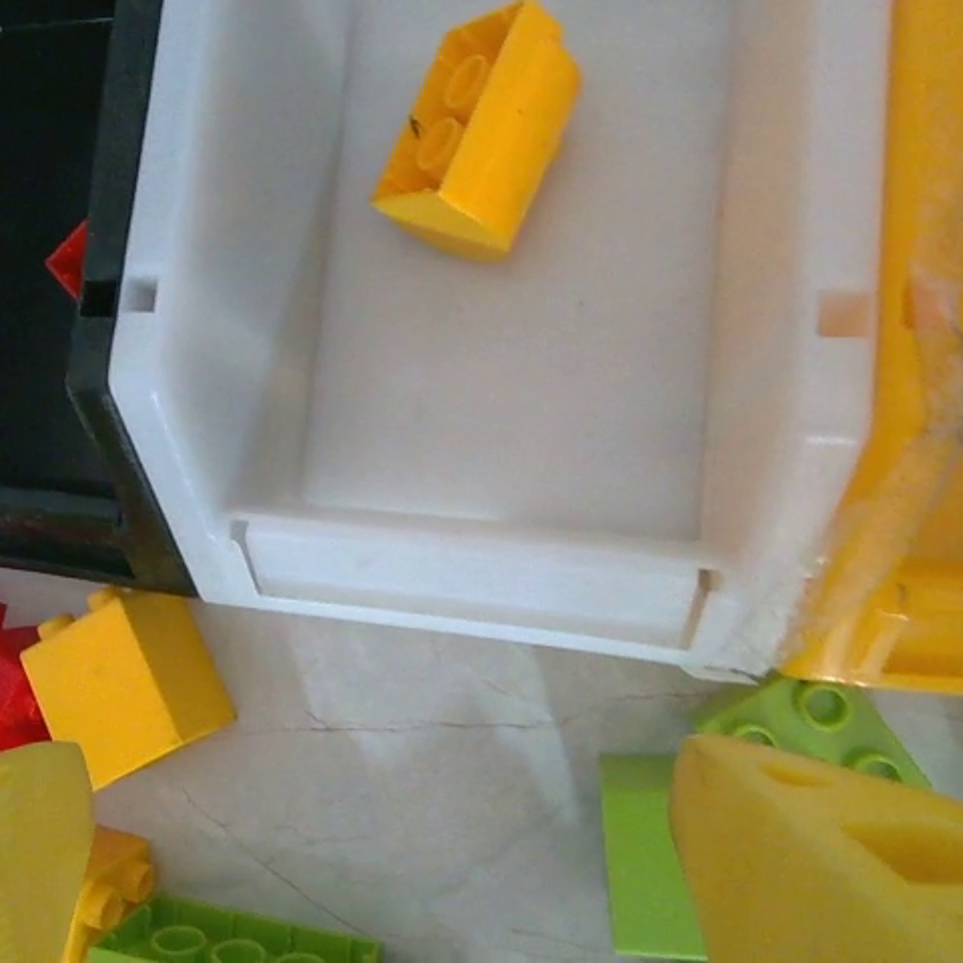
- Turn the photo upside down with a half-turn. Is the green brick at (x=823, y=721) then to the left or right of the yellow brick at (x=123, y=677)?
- Left.
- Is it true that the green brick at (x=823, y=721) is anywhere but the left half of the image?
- Yes.
